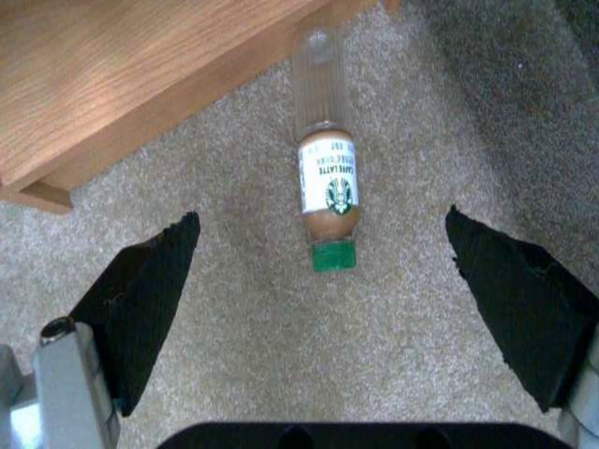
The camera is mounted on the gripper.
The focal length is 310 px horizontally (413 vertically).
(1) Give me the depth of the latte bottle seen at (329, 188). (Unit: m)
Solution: 0.263 m
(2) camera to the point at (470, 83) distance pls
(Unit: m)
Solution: 0.316 m
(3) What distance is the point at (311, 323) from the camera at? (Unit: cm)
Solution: 30.2 cm
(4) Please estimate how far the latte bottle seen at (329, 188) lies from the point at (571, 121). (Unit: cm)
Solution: 25.6 cm
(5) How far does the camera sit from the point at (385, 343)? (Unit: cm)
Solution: 29.6 cm
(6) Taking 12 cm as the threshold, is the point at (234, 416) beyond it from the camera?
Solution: Yes
